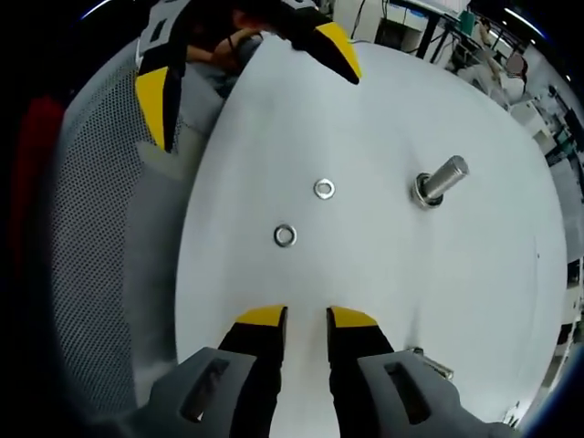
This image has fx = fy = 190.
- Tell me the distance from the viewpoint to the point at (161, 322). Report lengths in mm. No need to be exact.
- 167 mm.
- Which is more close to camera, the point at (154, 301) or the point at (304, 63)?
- The point at (154, 301) is closer.
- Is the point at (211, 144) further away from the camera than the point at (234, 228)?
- yes
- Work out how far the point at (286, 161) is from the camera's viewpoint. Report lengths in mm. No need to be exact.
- About 180 mm from the camera.
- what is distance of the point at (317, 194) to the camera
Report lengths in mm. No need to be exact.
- Approximately 170 mm.
